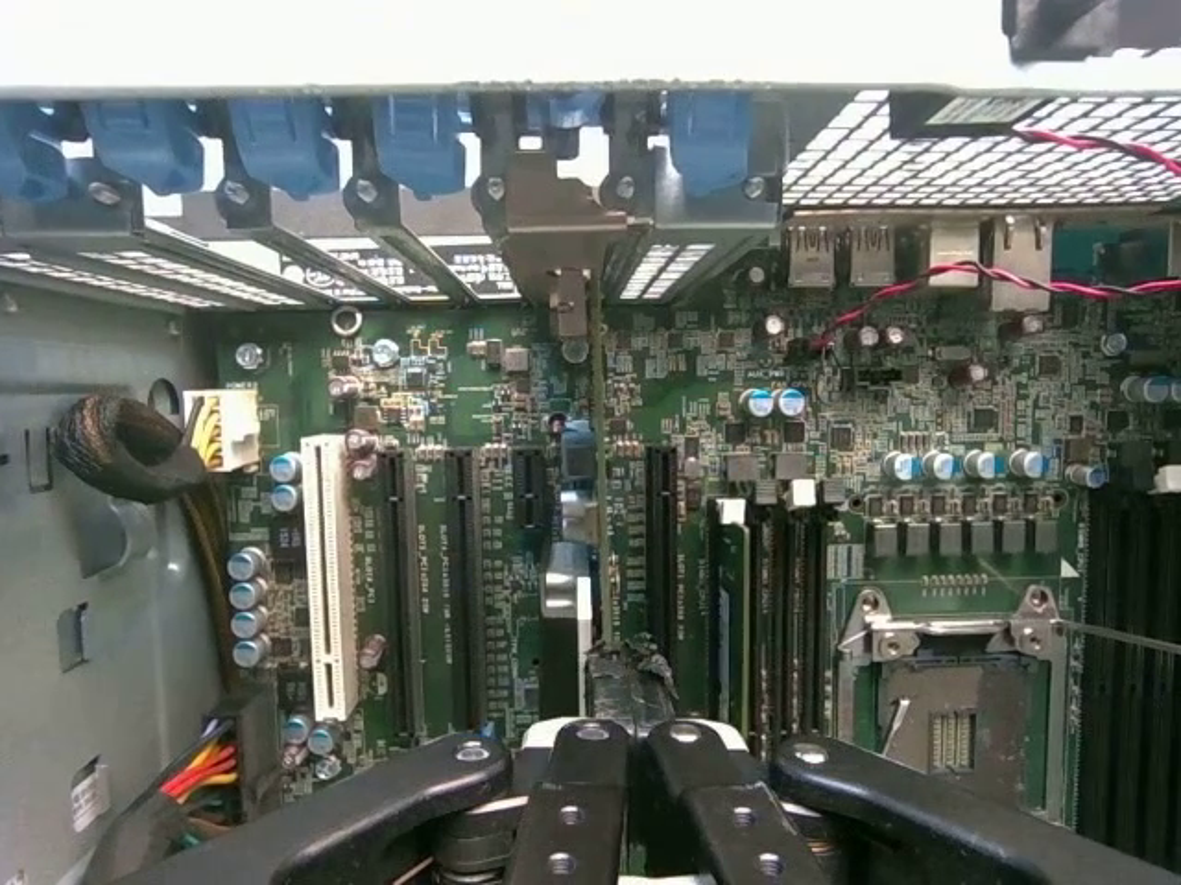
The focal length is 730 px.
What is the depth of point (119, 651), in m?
0.18
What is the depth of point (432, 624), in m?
0.23
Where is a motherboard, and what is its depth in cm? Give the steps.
Location: (835, 533)
Edges: (229, 511), (1085, 537)
Size in the image = sqrt((1085 - 229)^2 + (537 - 511)^2) = 856 px
Physical size ≈ 27.3 cm
Distance from the camera = focal length * physical size / size in the image = 730 * 27.3 / 856 = 23.3 cm
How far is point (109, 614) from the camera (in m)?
0.18
